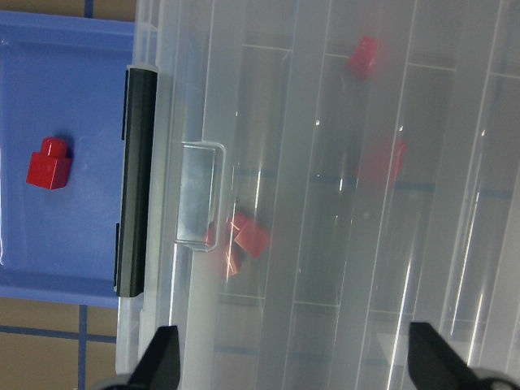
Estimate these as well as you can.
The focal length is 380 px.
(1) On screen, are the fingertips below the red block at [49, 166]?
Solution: Yes.
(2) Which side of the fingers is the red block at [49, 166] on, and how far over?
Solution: Left: 0.257 m.
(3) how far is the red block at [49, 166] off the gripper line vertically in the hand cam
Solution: Up: 0.062 m.
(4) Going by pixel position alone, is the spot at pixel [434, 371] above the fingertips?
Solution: No.
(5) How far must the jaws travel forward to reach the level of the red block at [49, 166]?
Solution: 0.280 m.
